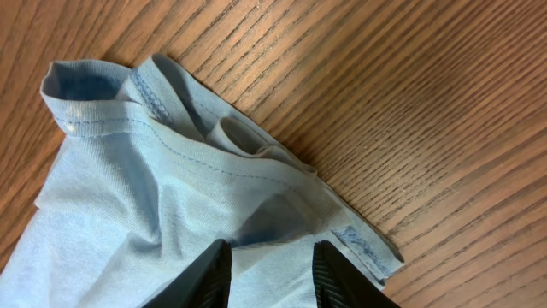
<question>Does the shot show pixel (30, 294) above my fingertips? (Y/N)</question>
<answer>N.</answer>
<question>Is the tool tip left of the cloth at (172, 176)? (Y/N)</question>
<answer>N</answer>
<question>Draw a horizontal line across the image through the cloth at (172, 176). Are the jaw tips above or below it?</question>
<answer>The jaw tips appear below the cloth at (172, 176) in the image.</answer>
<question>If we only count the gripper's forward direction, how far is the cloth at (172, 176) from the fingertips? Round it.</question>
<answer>About 0.04 m, forward only.</answer>
